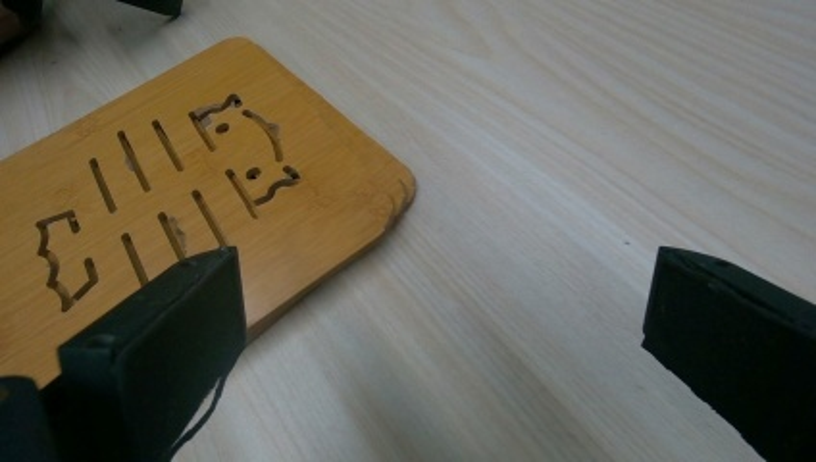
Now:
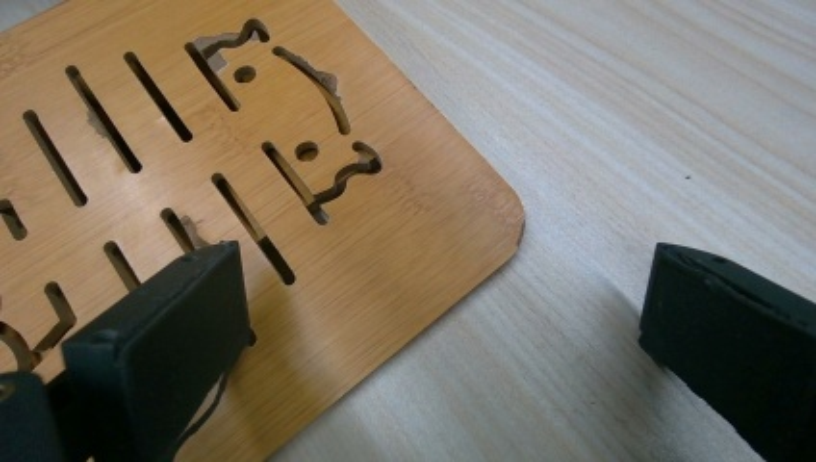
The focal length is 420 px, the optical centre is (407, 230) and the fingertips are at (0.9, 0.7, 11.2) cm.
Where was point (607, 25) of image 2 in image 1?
[557, 109]
